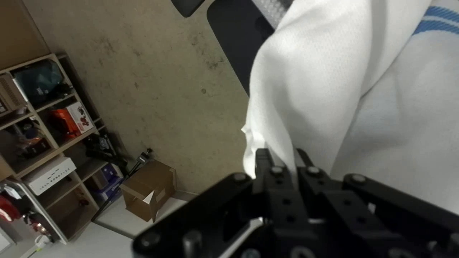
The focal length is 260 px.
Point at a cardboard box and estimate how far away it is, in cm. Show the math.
Pixel: (150, 176)
Opposite edges: (131, 212), (165, 164)
Apparent size = sqrt((165 - 131)**2 + (212 - 164)**2) = 59 px
Physical size ~ 49.1 cm
Depth = focal length * physical size / apparent size = 260 * 49.1 / 59 = 216.4 cm
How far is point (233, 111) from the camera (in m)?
1.553
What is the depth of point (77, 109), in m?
2.211
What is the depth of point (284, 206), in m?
0.096
